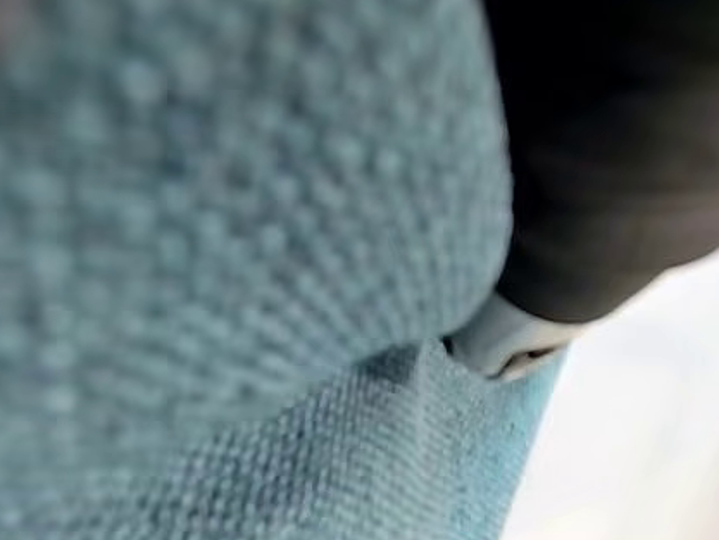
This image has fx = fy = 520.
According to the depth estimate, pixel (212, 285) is 2.1 inches from the camera.
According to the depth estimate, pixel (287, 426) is 2.9 inches from the camera.
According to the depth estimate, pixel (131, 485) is 2.4 inches from the camera.
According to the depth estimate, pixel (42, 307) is 2.0 inches from the camera.
